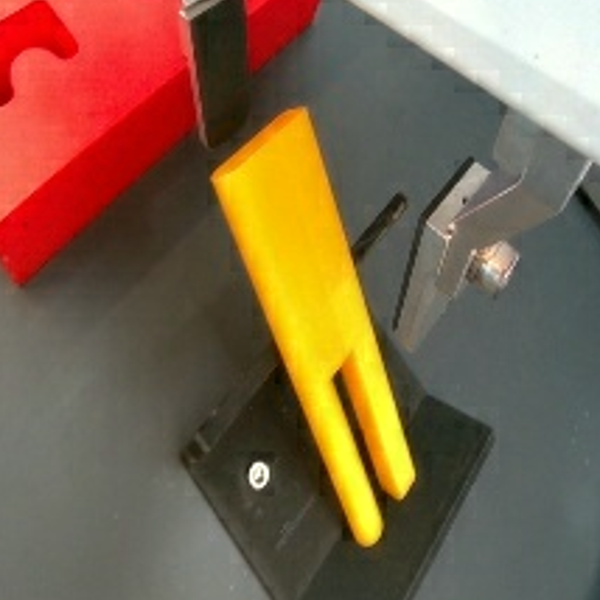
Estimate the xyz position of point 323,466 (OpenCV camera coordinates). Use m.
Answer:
(0.012, 0.065, 0.226)

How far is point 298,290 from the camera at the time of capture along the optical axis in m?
0.162

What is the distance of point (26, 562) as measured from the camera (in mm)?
181

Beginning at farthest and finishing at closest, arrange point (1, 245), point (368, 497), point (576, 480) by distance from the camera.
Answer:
point (576, 480) > point (368, 497) > point (1, 245)

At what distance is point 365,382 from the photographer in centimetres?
19.2

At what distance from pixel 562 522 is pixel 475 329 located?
0.340ft

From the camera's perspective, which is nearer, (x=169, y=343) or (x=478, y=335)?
(x=169, y=343)

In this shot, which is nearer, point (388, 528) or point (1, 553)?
point (1, 553)

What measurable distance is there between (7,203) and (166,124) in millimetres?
86

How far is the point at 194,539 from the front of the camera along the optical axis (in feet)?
0.673

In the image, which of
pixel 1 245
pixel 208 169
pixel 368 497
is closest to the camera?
pixel 1 245

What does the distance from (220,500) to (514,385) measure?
199 mm

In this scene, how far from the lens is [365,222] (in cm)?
28.1

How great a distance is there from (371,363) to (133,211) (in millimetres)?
139

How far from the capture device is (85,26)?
0.193 m

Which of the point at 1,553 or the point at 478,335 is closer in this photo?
the point at 1,553

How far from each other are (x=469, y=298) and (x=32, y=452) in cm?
26.0

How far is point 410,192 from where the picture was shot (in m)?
0.299

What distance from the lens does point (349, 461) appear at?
0.635 feet

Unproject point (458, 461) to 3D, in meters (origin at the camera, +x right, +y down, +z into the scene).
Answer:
(0.081, 0.062, 0.225)

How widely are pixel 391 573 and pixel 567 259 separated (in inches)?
9.46

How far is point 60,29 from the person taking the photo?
7.69 inches

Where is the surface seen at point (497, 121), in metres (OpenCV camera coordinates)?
(0.155, -0.105, 0.345)
